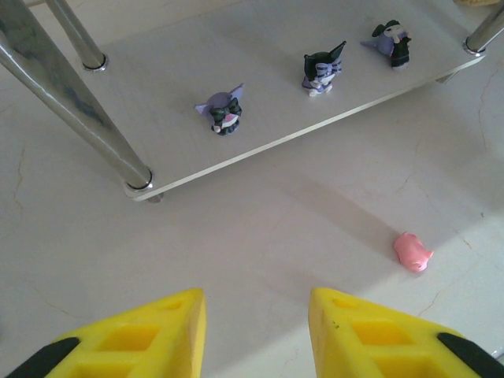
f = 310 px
**Question:** Are both of these false from the camera's view: 'the pink pig is left of the gripper' and 'the gripper is right of the pink pig'? Answer in JSON.
**Answer:** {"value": "yes"}

**Question:** In image coordinates where y increases downward, which object has the smaller y value: the pink pig or the dark figurine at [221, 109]? Answer in JSON.
**Answer:** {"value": "the dark figurine"}

**Question:** If the camera image were accidentally flipped horizontally twice, which side of the gripper would the pink pig be on, right or left? Answer in JSON.
**Answer:** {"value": "right"}

